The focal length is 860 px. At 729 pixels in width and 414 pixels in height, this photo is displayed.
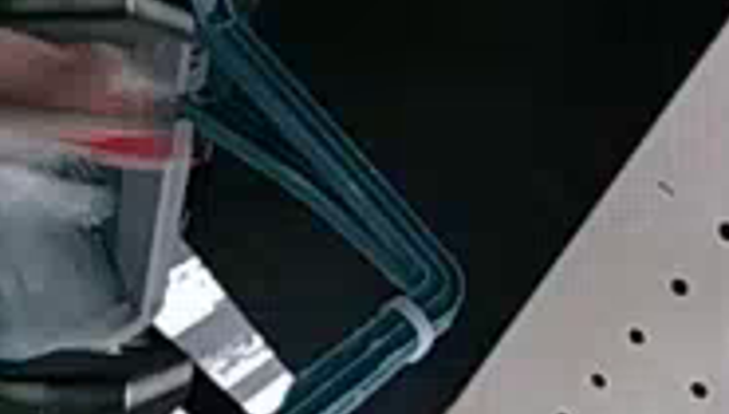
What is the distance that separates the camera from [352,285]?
0.571 meters

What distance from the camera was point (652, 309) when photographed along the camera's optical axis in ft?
0.940

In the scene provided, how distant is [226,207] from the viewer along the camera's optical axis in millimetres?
632

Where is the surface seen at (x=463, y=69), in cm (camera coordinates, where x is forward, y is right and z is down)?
(42.1, 4.9, -6.8)

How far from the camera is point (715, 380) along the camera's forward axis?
280 mm

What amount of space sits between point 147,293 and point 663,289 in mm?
203

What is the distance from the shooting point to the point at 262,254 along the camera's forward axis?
2.054 ft

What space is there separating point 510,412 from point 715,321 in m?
0.109

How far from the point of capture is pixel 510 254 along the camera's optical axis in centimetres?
44.1

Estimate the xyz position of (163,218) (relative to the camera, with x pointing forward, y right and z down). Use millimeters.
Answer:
(331, -70, 4)

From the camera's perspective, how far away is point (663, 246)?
274 millimetres

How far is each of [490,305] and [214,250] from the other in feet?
0.878

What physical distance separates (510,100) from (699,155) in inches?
6.35

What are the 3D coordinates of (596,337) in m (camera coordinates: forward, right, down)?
(0.307, 0.086, 0.049)

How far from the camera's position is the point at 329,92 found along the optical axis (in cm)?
49.4

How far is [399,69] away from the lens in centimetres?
45.1
